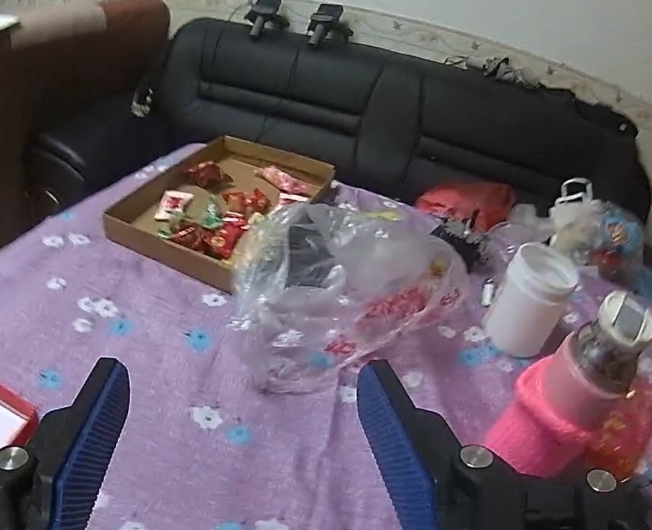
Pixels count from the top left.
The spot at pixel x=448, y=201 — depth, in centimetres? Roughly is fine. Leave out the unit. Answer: 130
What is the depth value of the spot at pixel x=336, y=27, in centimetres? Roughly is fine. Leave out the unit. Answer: 151
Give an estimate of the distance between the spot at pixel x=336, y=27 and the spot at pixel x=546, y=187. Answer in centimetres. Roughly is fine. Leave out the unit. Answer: 92
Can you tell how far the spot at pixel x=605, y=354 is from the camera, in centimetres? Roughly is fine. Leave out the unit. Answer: 27
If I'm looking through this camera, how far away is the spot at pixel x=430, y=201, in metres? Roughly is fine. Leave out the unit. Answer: 1.30
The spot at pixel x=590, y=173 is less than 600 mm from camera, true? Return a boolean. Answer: false
